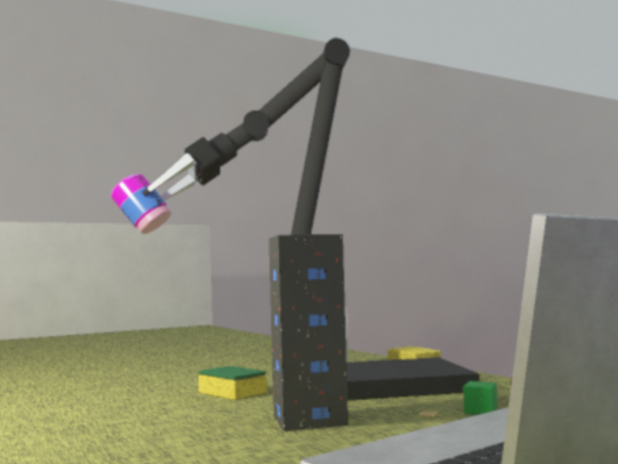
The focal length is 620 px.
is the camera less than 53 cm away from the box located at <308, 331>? No.
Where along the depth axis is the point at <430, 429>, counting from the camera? It's about 59.1 cm away.
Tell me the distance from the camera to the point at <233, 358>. 123.4 cm.
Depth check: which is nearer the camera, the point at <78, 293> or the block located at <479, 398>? The block located at <479, 398> is closest.
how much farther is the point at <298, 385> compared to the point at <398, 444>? About 11.2 cm.
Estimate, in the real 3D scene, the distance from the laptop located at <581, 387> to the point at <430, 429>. Straight line: 25.2 cm.
